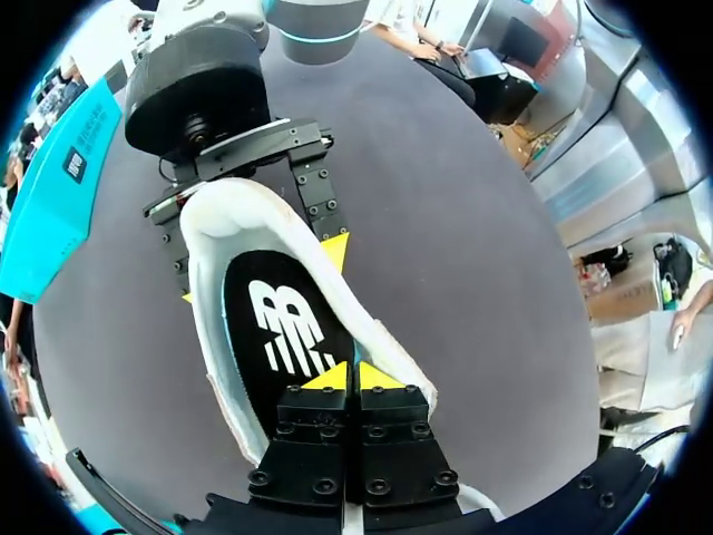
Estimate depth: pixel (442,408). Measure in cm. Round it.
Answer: Its depth is about 18 cm.
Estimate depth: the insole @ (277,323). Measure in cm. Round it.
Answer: Its depth is about 11 cm.
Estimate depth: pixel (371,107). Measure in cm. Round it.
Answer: Its depth is about 26 cm.
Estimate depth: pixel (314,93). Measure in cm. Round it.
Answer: Its depth is about 26 cm.
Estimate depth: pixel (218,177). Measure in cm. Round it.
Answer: Its depth is about 11 cm.
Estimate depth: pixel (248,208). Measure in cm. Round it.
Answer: Its depth is about 8 cm.
